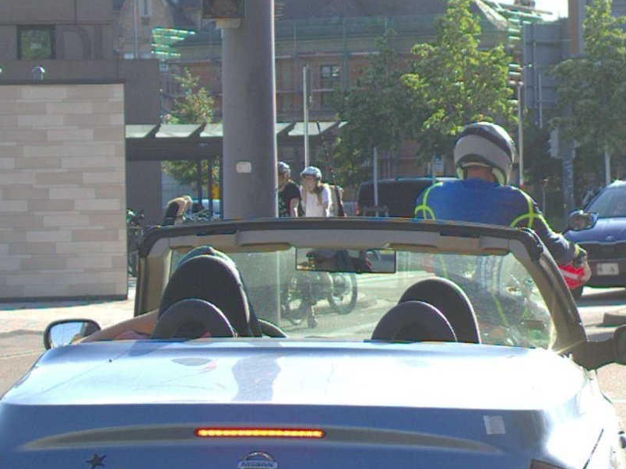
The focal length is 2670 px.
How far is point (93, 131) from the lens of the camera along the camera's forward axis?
34786 millimetres

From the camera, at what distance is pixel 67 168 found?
114 feet

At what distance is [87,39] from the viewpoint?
238ft

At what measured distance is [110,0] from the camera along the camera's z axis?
7271cm

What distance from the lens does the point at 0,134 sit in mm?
34583

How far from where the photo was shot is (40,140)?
114ft

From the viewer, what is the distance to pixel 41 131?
3467 centimetres

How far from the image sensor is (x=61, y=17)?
72.5 metres

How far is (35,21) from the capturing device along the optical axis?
72.4 metres
